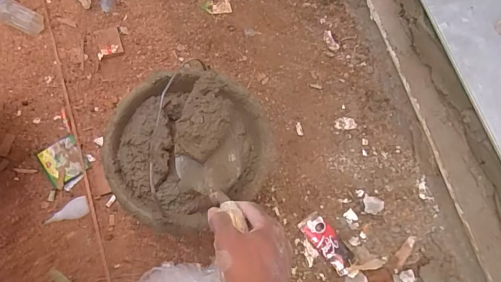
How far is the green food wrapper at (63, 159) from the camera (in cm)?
70.2
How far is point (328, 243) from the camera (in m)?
0.654
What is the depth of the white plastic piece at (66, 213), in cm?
67.1
